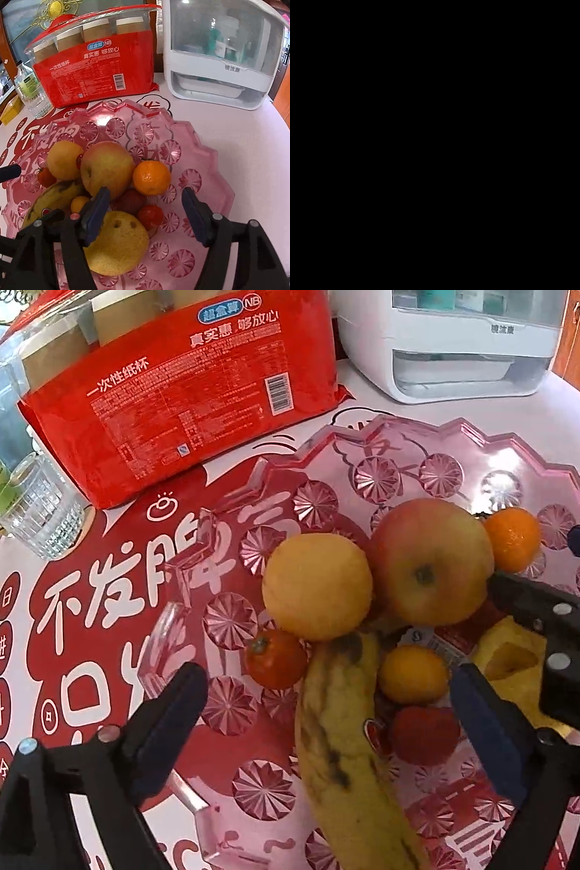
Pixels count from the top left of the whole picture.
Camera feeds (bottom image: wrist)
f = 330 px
How far from the camera would you say the red-yellow apple at pixel (428, 564) is? [inches] Round it.
6 inches.
What is the true 3D distance from the red-yellow apple at pixel (428, 564) to the yellow banana at pixel (354, 776)? [inches] Round it.
4 inches.
Need the farther of the surface at (499, 632) and the yellow banana at pixel (354, 776) from the camera.
The surface at (499, 632).
Tell me by how much the surface at (475, 325) is farther from the camera than the surface at (365, 848). [inches] Round it.
4 inches.
Depth reading at the surface at (183, 536)? [inches] Round it.
10 inches.
If I drew a straight line from the surface at (183, 536) to the surface at (475, 325), how long would it be? [inches] Round it.
13 inches.
